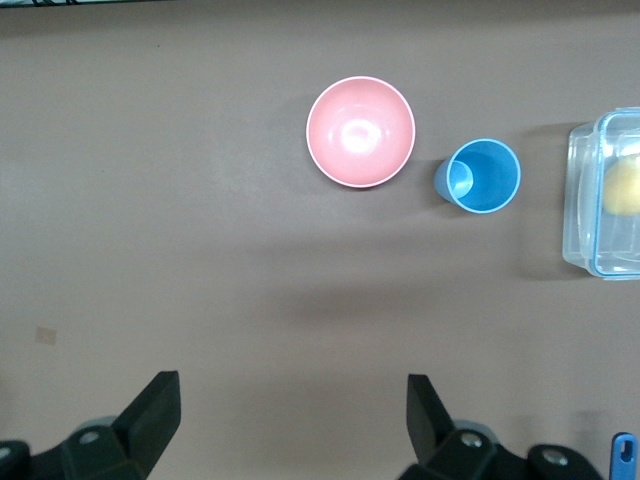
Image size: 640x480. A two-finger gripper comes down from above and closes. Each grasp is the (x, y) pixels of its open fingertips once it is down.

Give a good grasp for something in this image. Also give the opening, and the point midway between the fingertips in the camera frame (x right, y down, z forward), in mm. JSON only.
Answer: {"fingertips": [[449, 147], [455, 212]], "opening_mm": 90, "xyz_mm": [180, -85, 536]}

